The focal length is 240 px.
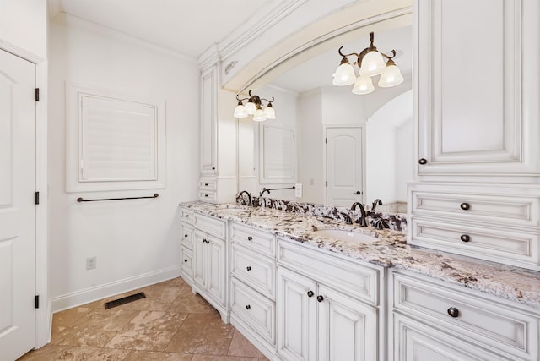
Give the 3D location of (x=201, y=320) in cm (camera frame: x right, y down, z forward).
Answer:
(-58, 119, 206)

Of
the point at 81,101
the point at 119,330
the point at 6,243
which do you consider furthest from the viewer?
the point at 81,101

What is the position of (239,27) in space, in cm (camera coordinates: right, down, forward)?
(-30, -151, 239)

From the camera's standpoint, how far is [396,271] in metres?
0.98

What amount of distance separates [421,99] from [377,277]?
0.83 metres

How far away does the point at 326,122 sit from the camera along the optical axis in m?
2.08

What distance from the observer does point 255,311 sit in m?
1.73

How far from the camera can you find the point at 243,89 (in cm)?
282

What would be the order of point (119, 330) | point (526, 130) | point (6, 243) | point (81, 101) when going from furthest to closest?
point (81, 101), point (119, 330), point (6, 243), point (526, 130)

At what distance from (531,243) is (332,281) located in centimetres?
76

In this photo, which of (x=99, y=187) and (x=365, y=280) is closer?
(x=365, y=280)

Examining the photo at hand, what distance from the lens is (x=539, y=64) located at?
33.0 inches

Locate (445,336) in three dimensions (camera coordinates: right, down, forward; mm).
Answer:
(620, 550, 853)

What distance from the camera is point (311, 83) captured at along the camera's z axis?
2.23 meters

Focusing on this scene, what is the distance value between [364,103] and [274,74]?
3.42 ft

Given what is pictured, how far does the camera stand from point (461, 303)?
0.82 meters

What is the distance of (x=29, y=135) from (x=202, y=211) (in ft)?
4.45

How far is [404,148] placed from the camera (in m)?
1.53

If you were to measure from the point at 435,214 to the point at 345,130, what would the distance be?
3.37 ft

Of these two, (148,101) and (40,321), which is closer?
(40,321)

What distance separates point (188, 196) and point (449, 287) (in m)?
2.74

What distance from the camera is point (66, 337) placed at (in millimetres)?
1850

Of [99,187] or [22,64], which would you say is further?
[99,187]
